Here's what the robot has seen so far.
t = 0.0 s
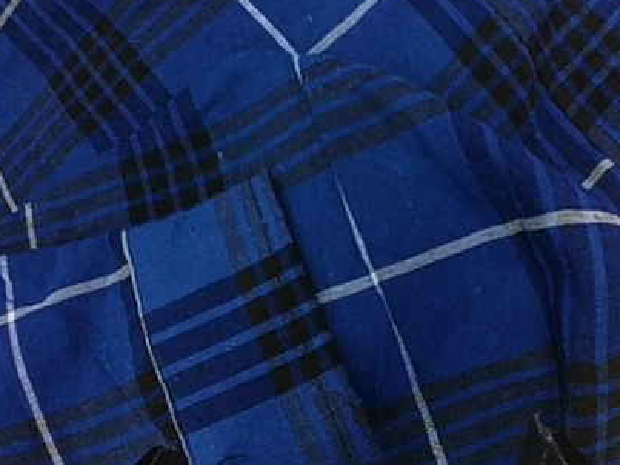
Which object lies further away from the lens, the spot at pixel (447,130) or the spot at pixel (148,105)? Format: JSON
{"estimate": "spot at pixel (148,105)"}
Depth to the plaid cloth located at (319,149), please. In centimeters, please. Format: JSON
{"estimate_cm": 16.2}
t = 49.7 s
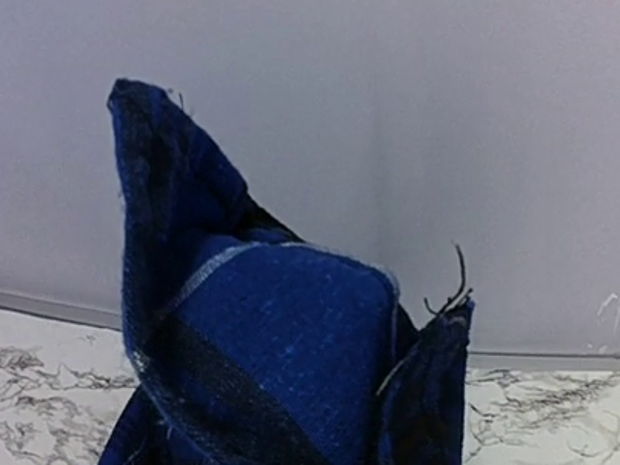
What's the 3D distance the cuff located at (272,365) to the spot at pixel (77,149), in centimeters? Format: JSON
{"estimate_cm": 43.9}
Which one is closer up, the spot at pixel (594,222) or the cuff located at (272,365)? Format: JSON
{"estimate": "cuff located at (272,365)"}
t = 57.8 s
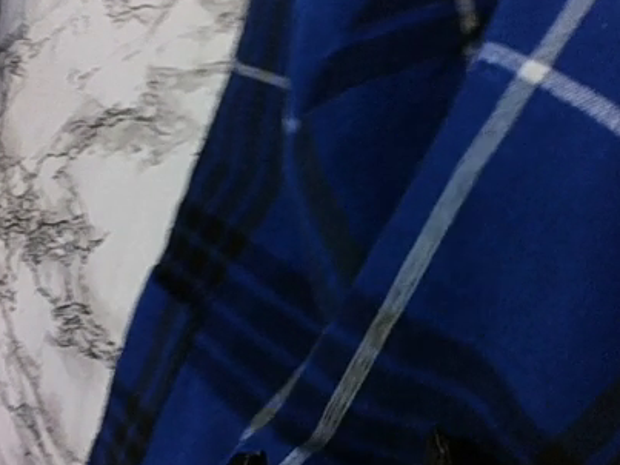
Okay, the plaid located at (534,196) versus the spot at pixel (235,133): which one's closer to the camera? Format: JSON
{"estimate": "plaid located at (534,196)"}
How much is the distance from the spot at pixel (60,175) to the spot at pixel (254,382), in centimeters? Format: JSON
{"estimate_cm": 17.6}
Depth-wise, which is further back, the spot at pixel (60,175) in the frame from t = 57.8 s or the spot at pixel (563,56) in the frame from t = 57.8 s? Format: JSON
{"estimate": "spot at pixel (60,175) in the frame from t = 57.8 s"}
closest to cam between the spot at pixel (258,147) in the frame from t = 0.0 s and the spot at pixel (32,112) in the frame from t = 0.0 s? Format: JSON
{"estimate": "spot at pixel (258,147) in the frame from t = 0.0 s"}
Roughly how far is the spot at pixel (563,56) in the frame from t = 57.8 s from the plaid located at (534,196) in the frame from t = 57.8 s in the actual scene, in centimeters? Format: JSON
{"estimate_cm": 2.4}
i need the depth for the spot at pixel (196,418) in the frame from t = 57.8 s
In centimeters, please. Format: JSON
{"estimate_cm": 13.4}
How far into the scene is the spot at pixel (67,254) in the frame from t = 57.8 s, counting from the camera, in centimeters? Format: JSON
{"estimate_cm": 23.0}
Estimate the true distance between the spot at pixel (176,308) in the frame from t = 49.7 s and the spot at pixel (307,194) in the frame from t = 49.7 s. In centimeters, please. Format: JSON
{"estimate_cm": 36.2}
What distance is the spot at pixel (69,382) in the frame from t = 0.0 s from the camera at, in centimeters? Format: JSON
{"estimate_cm": 15.8}
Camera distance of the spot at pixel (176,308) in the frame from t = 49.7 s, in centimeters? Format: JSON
{"estimate_cm": 7.9}
